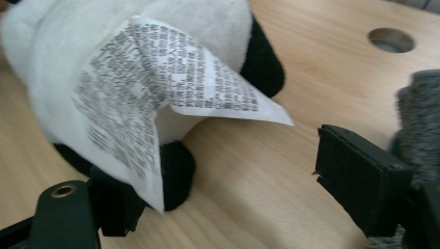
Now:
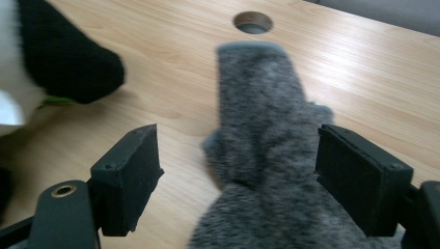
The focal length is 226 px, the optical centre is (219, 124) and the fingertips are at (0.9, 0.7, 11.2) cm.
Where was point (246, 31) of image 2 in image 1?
[382, 49]
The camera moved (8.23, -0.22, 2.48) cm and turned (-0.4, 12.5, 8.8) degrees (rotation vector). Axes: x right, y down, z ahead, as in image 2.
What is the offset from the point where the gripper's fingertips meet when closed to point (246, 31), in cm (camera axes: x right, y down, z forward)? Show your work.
In image 1: (382, 49)
Lens distortion: small
Corrected for the turn = (382, 49) rotated by (0.4, -12.5, -8.8) degrees = (305, 38)
Parallax in x = 305 − 246 = 59 px
Pixels from centre = 305 − 219 = 86 px
Depth = (focal length × move right − pixels from centre × move ahead) / parallax = (226 × 8.23 − 86 × 2.48) / 59 = (1859.98 − 213.28) / 59 = 1646.7 / 59 = 27.9 cm
Right of the camera = (x − centre x) × depth / focal length = (246 − 219) × 27.9 / 226 = 3.3 cm
Down from the camera = (y − centre y) × depth / focal length = (31 − 124) × 27.9 / 226 = -11.5 cm
From the fingertips = (right, down, depth) − fingertips = (3.3, -11.5, 27.9) − (0.9, 0.7, 11.2) = (2.4, -12.2, 16.7) cm
Would the fingertips close on that exact spot? no
